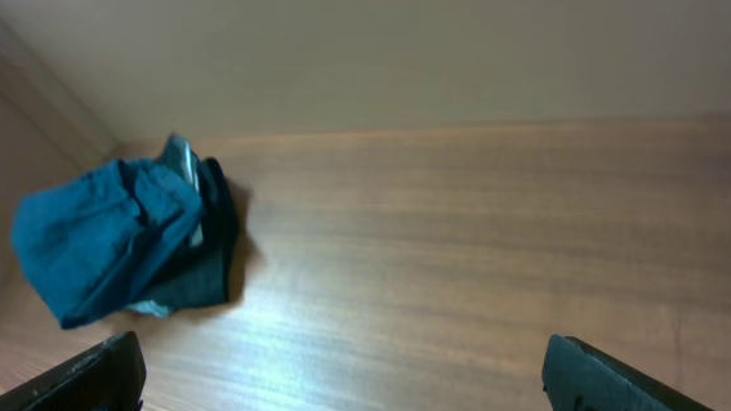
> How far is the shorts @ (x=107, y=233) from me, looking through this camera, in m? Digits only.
0.583
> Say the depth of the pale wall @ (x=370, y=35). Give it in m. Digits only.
0.592
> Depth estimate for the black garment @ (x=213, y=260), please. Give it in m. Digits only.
0.607
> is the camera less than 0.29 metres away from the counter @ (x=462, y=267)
No
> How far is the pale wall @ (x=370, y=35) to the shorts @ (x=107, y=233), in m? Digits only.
0.470
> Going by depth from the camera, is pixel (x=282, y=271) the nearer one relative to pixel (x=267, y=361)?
No
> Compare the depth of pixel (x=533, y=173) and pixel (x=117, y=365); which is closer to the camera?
pixel (x=117, y=365)
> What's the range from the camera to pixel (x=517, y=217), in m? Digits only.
0.551
